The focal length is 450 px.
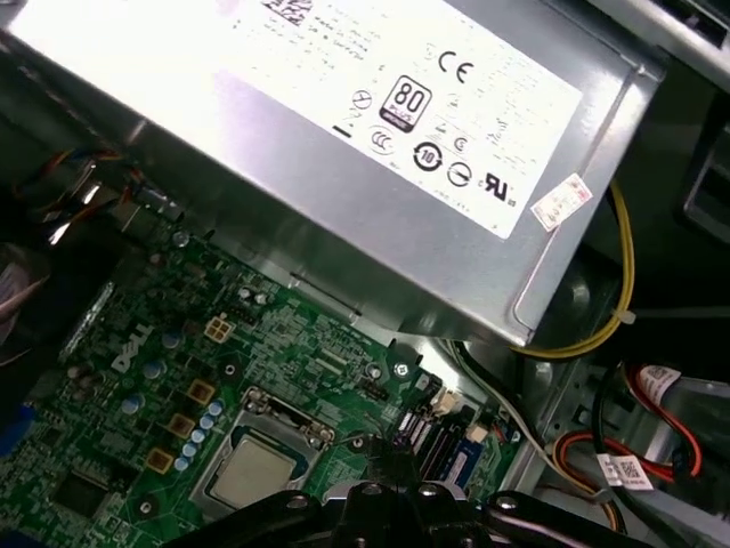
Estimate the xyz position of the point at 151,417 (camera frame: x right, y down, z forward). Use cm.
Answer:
(-10.5, 6.8, 22.0)

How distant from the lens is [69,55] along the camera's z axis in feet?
0.305

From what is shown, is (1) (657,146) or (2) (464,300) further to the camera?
(1) (657,146)

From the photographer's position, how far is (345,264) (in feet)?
0.414

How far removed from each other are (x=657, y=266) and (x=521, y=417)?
107 mm

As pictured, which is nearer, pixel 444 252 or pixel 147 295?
pixel 444 252

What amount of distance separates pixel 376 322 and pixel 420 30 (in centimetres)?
15.6

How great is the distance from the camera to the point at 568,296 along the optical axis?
272 millimetres

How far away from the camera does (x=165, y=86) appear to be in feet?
0.313

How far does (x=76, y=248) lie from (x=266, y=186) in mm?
132

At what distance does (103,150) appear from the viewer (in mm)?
155

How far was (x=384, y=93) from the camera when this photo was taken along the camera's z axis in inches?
4.02

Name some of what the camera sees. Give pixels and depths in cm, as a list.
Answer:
- power supply (376, 148): 10.1 cm
- cpu (253, 470): 22.0 cm

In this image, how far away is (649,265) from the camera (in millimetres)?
239

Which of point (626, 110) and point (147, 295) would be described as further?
point (147, 295)

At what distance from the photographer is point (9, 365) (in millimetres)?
160

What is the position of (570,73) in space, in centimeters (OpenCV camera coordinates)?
(5.1, -5.1, 11.0)
